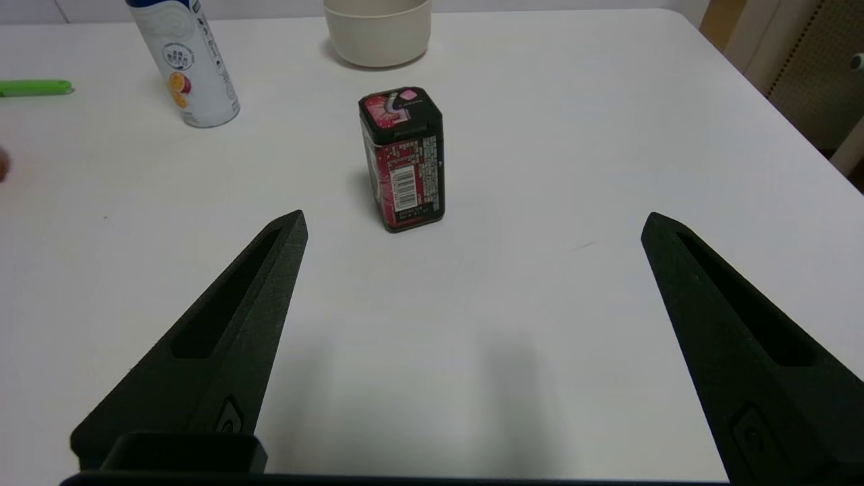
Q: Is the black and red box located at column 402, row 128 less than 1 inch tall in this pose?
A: no
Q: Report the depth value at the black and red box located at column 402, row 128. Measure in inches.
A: 9.5
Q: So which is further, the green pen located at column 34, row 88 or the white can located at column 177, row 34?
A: green pen
